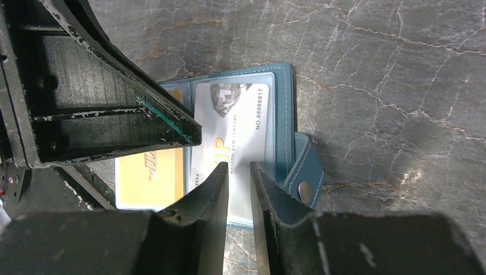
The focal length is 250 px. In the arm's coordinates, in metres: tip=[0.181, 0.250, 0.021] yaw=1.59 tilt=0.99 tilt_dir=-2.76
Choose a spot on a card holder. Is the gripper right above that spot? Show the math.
Card holder: at (286, 149)
Spot straight below the gripper: (245, 165)
Gap right in the image ≈ 0.026 m
Gap up in the image ≈ 0.010 m
Image right, in the arm's axes = (cos(yaw), sin(yaw)) = (cos(1.59), sin(1.59)) = (-0.019, 1.000)
Image up, in the arm's axes = (-sin(yaw), cos(yaw)) = (-1.000, -0.019)
Move = gap right × image right + gap up × image up = 0.026 × (-0.019, 1.000) + 0.010 × (-1.000, -0.019) = (-0.010, 0.026) m
Goal = tip + move = (0.181, 0.250) + (-0.010, 0.026) = (0.171, 0.276) m
Distance to move = √((-0.010)² + 0.026²) = 0.028 m
Lined up (within 0.02 m)? 0.028 ≥ 0.02, so no
